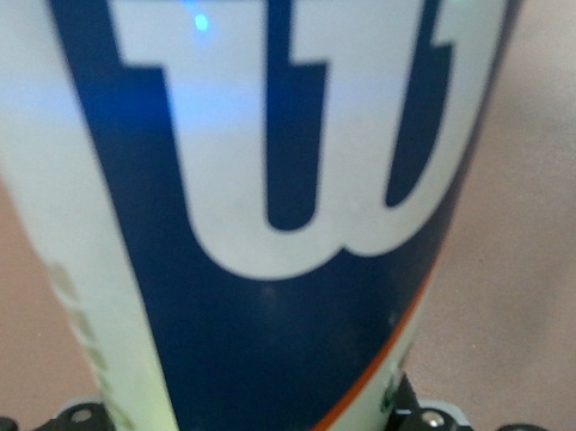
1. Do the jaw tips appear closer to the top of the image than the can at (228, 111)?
nope
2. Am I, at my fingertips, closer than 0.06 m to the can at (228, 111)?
nope
